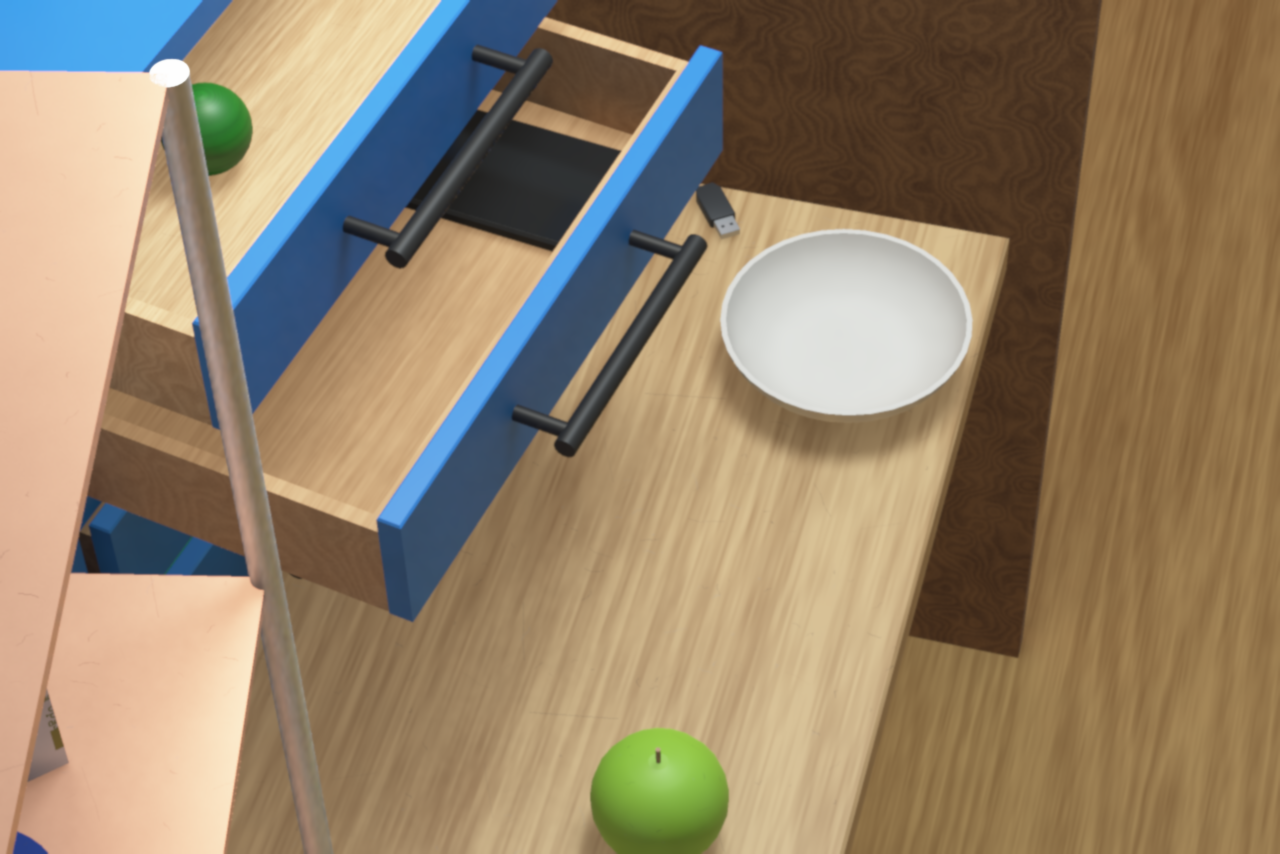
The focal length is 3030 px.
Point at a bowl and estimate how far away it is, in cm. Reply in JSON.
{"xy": [846, 325], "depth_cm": 171.8}
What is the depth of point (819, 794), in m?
1.518
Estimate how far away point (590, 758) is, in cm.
153.5
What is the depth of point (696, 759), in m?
1.463
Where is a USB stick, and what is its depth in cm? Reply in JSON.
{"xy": [717, 210], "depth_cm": 177.4}
